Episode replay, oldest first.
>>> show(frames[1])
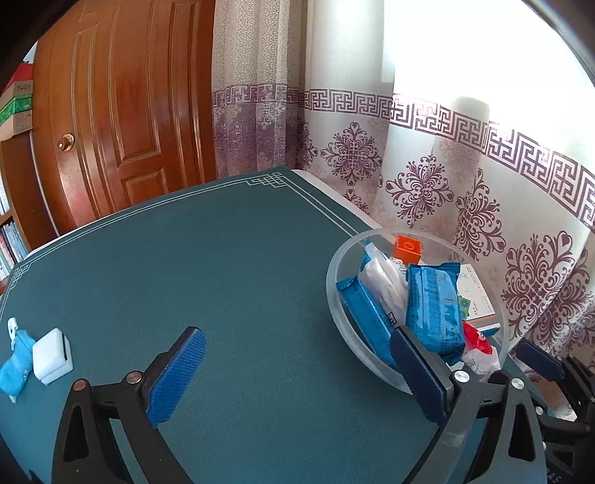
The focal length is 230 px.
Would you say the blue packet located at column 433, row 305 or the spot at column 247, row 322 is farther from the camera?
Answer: The spot at column 247, row 322
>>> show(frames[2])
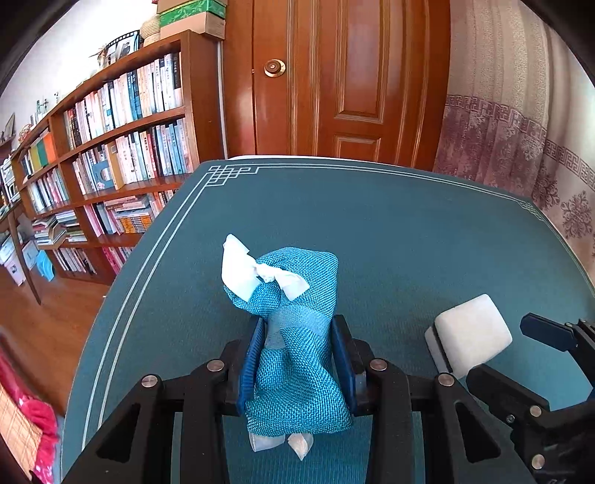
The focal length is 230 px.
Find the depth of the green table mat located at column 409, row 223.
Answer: 23.3cm
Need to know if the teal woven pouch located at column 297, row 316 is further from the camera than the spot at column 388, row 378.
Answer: Yes
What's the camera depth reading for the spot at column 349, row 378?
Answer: 7.6cm
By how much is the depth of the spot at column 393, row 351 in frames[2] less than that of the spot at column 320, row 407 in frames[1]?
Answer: 2.2cm
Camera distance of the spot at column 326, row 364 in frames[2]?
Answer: 9.4cm
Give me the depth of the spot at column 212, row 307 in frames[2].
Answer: 15.6cm
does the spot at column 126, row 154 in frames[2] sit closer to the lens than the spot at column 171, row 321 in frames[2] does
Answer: No
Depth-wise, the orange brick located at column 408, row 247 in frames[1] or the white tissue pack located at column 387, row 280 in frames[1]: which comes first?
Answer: The white tissue pack
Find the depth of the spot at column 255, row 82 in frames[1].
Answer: 39.2cm
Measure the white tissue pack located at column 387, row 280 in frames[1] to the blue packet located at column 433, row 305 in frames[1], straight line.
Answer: 5.8cm
